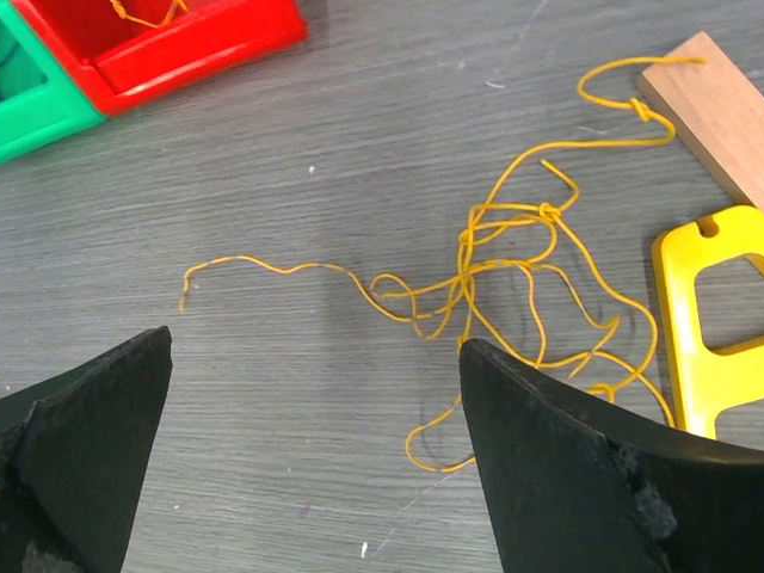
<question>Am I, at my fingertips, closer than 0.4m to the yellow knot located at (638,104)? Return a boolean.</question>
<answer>True</answer>
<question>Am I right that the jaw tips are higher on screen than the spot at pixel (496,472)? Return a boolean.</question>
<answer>True.</answer>
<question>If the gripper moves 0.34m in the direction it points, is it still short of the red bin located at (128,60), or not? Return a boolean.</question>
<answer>False</answer>
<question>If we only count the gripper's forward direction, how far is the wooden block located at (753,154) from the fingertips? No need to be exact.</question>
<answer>Around 0.08m.</answer>
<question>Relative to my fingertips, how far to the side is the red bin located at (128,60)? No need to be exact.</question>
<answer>0.09m to the left.</answer>
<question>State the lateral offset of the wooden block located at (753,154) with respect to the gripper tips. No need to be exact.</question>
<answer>0.17m to the right.</answer>
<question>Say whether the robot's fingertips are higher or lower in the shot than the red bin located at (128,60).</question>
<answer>Lower.</answer>
